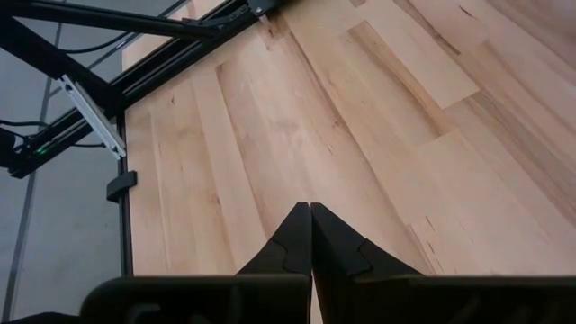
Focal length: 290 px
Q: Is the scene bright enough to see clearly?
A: Yes, the scene is lit well enough to see clearly.
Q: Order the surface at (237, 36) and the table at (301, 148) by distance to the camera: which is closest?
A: The table at (301, 148).
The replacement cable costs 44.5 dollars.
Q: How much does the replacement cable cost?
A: The replacement cable costs 44.5 dollars.
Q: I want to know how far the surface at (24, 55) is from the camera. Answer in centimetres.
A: Approximately 41.5 cm.
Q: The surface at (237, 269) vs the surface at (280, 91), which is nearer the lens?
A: The nearer one is the surface at (237, 269).
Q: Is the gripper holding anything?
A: No, the gripper doesn't appear to be holding anything.
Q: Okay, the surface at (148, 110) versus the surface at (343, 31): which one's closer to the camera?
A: The surface at (343, 31) is the nearer one.
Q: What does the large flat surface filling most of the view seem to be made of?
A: It seems to be made of light brown wood strips.
